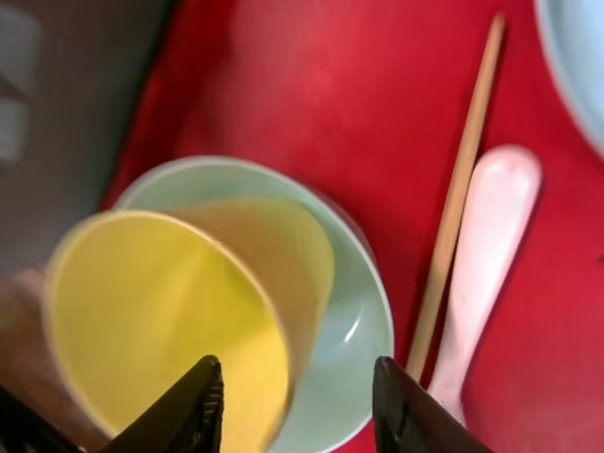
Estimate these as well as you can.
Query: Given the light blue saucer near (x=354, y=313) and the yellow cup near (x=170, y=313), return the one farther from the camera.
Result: light blue saucer
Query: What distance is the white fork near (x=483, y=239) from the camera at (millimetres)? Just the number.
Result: 151
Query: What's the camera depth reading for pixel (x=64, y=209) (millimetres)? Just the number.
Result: 193
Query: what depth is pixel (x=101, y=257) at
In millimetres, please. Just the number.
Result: 124
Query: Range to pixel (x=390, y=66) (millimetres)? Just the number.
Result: 153
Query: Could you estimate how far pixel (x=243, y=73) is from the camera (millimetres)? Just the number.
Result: 173
